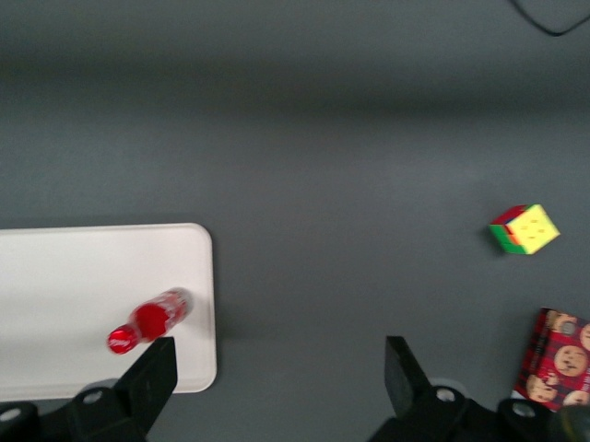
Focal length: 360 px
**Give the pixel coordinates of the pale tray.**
(83,285)

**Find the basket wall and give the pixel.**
I can't see the basket wall here.

